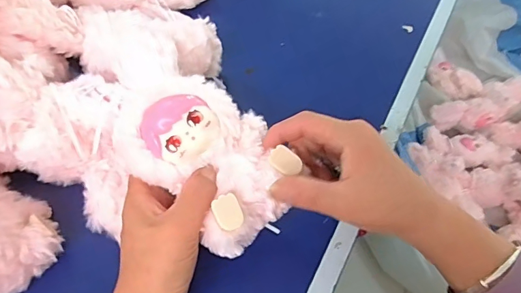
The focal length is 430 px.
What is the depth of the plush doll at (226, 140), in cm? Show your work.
Endpoints: (135, 87), (274, 221)
Real size ~ 14.8 cm
Apparent size = sqrt((274 - 135)**2 + (221 - 87)**2) = 193 px
Distance = focal length * real size / apparent size = 430 * 14.8 / 193 = 33.0 cm
